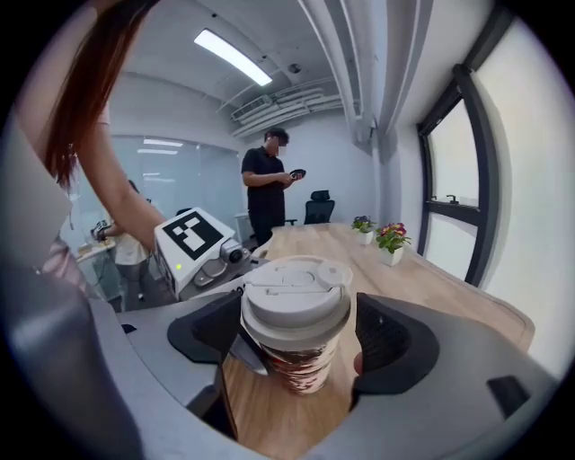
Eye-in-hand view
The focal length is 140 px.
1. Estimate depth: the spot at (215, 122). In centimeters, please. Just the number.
242.5
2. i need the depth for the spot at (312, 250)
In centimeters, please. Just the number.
65.9
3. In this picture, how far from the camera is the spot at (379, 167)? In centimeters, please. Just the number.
178.3
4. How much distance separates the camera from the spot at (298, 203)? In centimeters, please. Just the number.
296.7
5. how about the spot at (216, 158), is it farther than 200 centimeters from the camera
yep
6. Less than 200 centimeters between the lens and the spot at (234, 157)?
nope
